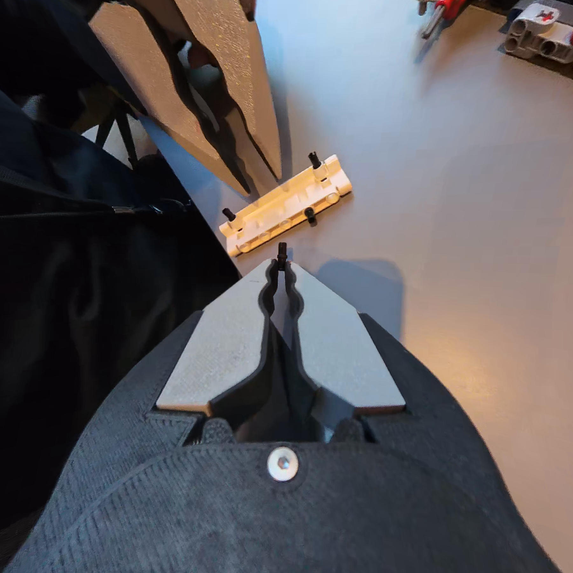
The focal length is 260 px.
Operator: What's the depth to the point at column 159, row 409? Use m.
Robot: roughly 0.063 metres
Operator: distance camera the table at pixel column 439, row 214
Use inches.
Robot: roughly 5.4 inches
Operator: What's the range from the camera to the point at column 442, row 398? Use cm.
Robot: roughly 6.7 centimetres
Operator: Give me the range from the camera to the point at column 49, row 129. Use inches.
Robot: roughly 8.9 inches
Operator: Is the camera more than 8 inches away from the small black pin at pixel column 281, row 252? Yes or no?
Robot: no
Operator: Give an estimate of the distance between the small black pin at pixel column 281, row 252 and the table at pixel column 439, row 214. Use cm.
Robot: roughly 8.7 centimetres
